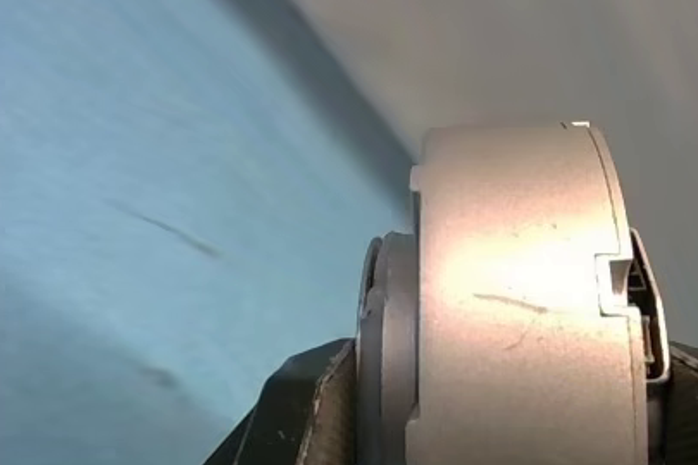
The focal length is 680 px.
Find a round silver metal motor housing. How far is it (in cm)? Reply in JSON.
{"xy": [512, 345], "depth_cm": 8.3}
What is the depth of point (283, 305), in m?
0.29
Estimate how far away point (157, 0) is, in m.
0.33
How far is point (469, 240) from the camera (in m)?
0.09
